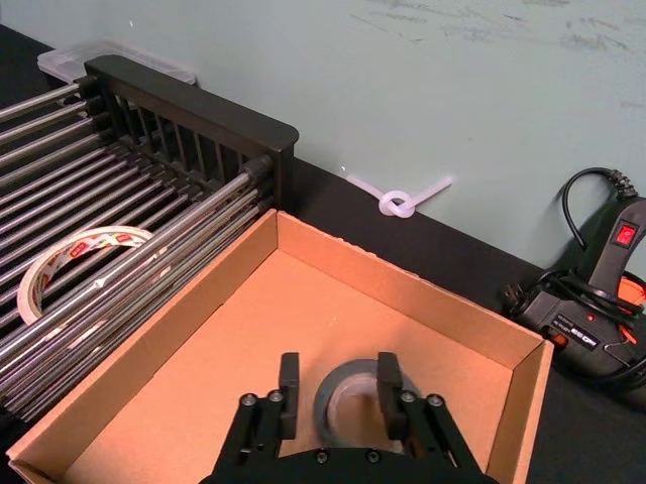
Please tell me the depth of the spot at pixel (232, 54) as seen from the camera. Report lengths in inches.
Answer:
Estimated at 15.0 inches.
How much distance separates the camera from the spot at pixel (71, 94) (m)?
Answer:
About 0.331 metres.
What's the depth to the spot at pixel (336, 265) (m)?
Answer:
Somewhere near 0.289 metres.
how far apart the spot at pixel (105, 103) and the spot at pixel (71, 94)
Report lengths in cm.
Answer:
Approximately 3.0 centimetres.
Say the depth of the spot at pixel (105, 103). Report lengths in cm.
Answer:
Estimated at 35.6 centimetres.
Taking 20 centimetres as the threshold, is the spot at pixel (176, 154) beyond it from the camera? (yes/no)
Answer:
Yes
